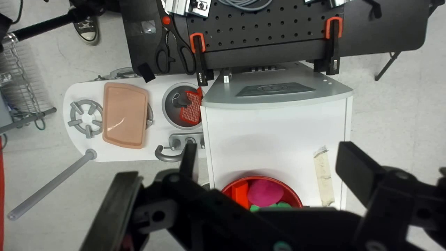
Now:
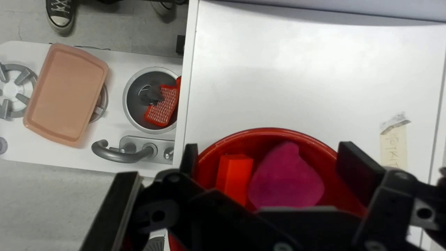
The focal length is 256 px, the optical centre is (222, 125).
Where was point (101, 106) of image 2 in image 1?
[149, 118]
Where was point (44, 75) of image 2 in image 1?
[106, 105]
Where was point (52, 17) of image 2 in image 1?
[82, 34]
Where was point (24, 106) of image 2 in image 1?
[98, 127]
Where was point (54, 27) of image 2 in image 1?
[85, 41]
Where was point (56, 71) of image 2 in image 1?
[113, 101]
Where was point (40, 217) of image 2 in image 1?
hidden
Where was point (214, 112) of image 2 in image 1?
[225, 159]
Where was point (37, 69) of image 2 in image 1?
[99, 101]
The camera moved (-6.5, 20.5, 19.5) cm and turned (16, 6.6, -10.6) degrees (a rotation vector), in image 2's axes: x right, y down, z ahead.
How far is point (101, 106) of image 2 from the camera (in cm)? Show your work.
Match in image 1: (149, 118)
Lens distortion: small
With the camera's turn undone = (149, 118) rotated by (-16, -6.6, 10.6) degrees = (109, 174)
Disparity in y = 174 − 106 = 68 px
Pixels from centre = 174 − 125 = 49 px
Depth = (focal length × move down − pixels from centre × move ahead) / disparity = (256 × 20.5 − 49 × 19.5) / 68 = (5248 − 955.5) / 68 = 4292.5 / 68 = 63.1 cm
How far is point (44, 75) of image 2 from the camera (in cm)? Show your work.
Match in image 1: (106, 105)
Lens distortion: small
With the camera's turn undone = (106, 105) rotated by (-16, -6.6, 10.6) degrees = (67, 152)
Disparity in y = 152 − 75 = 77 px
Pixels from centre = 152 − 125 = 27 px
Depth = (focal length × move down − pixels from centre × move ahead) / disparity = (256 × 20.5 − 27 × 19.5) / 77 = (5248 − 526.5) / 77 = 4721.5 / 77 = 61.3 cm
